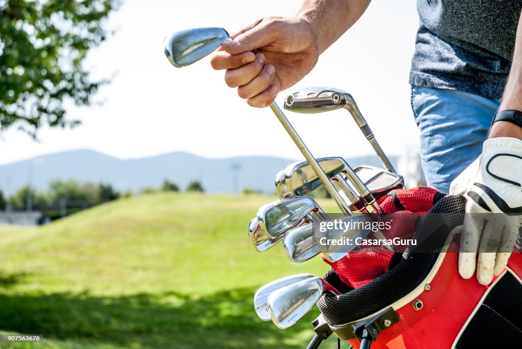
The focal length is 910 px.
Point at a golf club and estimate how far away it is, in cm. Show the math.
Position in the image: (204, 46)
Endpoints: (177, 32), (351, 212)
Size in pixels = √((351 − 177)² + (212 − 32)²) = 250 px
Physical size ≈ 35.9 cm
Distance from the camera = focal length × physical size ÷ size in pixels = 910 × 35.9 ÷ 250 = 130.7 cm
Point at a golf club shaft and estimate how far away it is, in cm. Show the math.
Position in the image: (310, 158)
Endpoints: (272, 102), (349, 215)
Size in pixels = √((349 − 272)² + (215 − 102)²) = 137 px
Physical size ≈ 20.6 cm
Distance from the camera = focal length × physical size ÷ size in pixels = 910 × 20.6 ÷ 137 = 136.8 cm
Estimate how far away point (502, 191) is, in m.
1.211
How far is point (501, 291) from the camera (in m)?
1.289
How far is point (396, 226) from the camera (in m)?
1.305
